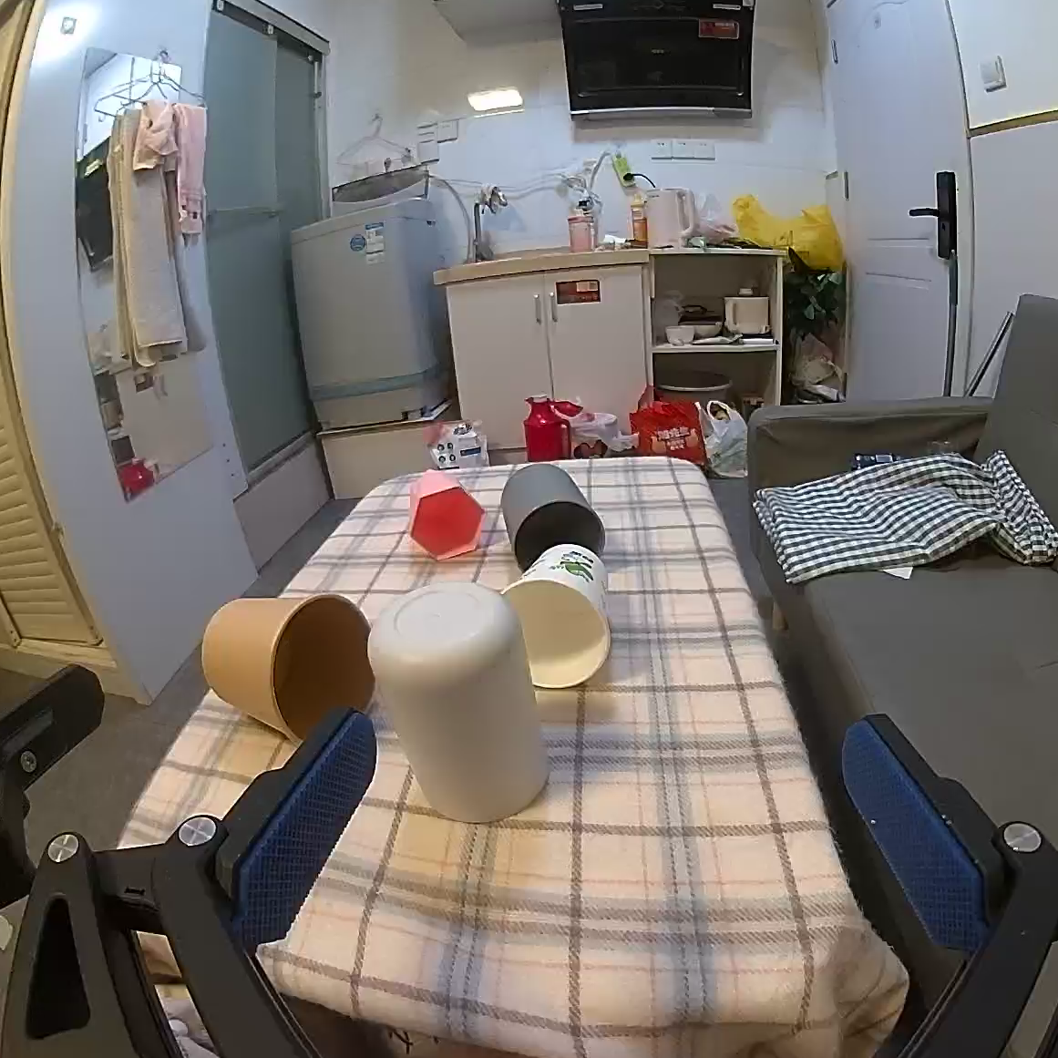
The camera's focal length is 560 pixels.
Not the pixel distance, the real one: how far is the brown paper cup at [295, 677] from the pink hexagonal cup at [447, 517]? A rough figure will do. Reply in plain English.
roughly 20 centimetres

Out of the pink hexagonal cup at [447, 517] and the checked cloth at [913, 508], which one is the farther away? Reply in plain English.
Looks like the checked cloth.

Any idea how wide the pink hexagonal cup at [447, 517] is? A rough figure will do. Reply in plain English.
That'd be about 8 centimetres.

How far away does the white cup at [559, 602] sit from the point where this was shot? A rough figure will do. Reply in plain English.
I'd say 32 centimetres.

